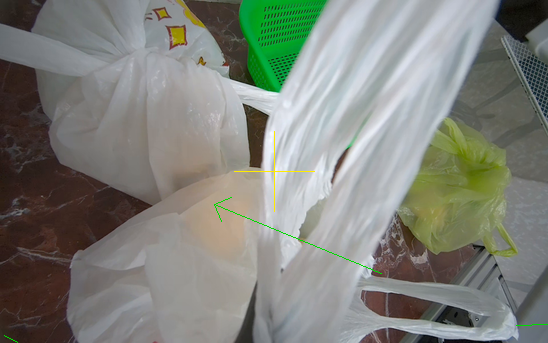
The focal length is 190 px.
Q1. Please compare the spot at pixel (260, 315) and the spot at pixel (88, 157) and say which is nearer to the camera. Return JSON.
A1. {"value": "spot at pixel (260, 315)"}

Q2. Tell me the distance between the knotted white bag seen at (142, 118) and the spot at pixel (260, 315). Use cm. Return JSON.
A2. {"value_cm": 19.1}

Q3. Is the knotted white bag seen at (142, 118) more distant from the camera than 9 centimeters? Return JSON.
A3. {"value": true}

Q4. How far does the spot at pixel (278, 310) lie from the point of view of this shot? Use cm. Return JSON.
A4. {"value_cm": 6.9}

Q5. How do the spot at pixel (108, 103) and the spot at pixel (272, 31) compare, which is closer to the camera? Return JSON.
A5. {"value": "spot at pixel (108, 103)"}

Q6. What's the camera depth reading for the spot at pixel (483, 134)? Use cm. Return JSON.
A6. {"value_cm": 50.6}

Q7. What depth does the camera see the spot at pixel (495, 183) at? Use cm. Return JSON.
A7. {"value_cm": 32.9}

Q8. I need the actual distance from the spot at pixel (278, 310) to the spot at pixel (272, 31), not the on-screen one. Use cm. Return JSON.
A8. {"value_cm": 41.5}

